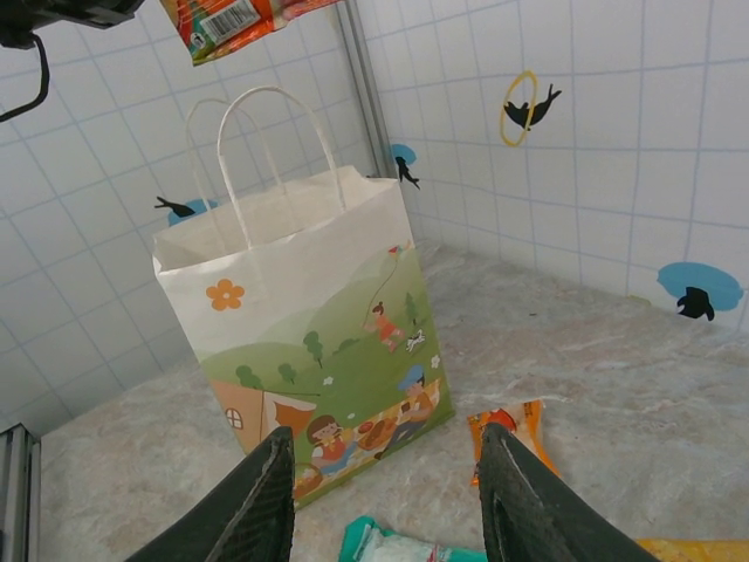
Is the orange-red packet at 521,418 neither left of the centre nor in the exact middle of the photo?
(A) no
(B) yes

(B) yes

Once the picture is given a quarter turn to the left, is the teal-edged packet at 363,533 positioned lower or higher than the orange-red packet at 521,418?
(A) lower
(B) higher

(A) lower

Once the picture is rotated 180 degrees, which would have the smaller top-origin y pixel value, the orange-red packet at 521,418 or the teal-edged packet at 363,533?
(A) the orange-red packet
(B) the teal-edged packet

(B) the teal-edged packet

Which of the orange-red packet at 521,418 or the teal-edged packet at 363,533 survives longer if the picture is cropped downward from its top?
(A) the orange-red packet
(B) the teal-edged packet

(B) the teal-edged packet

